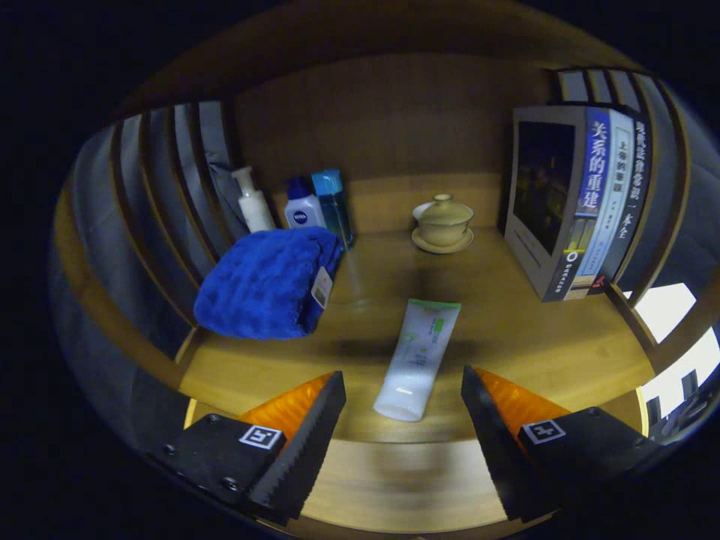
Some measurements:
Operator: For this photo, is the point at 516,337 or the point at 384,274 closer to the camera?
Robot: the point at 516,337
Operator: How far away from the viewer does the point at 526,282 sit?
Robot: approximately 26.1 centimeters
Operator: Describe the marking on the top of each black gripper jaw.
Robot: a black-and-white square fiducial marker
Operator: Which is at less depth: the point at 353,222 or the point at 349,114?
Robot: the point at 349,114
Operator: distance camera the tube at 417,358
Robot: approximately 20.3 centimeters
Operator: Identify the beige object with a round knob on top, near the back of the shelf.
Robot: It is a lidded tea cup sitting on a saucer.
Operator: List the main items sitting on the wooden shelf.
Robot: folded blue cloth, bottles, lidded cup on saucer, books, squeeze tube
